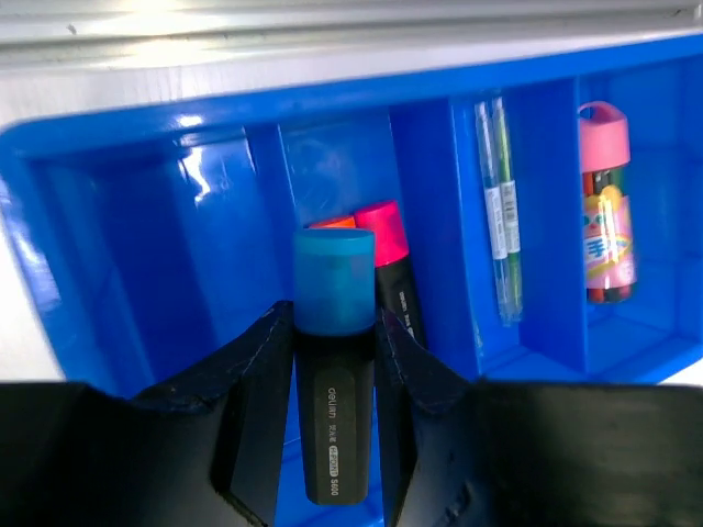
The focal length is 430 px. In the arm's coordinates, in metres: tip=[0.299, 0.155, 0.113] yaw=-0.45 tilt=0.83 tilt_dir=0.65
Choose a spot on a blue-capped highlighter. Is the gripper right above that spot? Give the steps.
Blue-capped highlighter: pixel (335, 296)
Going straight down, the gripper lands at: (263, 271)
Offset right in the picture: about -0.008 m, after correcting for the viewing angle (in raw pixels, the point is right of the landing spot)
Offset up in the picture: about 0.013 m, after correcting for the viewing angle (in raw pixels, the point is below the landing spot)
Picture right, in the arm's axes = (cos(yaw), sin(yaw)) = (cos(-0.45), sin(-0.45)) = (0.900, -0.435)
Picture up, in the arm's axes = (-sin(yaw), cos(yaw)) = (0.435, 0.900)
Move = offset right * picture right + offset up * picture up = -0.008 * (0.900, -0.435) + 0.013 * (0.435, 0.900) = (-0.002, 0.015) m
Goal = tip + move = (0.299, 0.155) + (-0.002, 0.015) = (0.297, 0.170) m
Length of the move = sqrt((-0.002)^2 + 0.015^2) = 0.015 m
Lined up (within 0.02 m)? 0.015 < 0.02, so yes
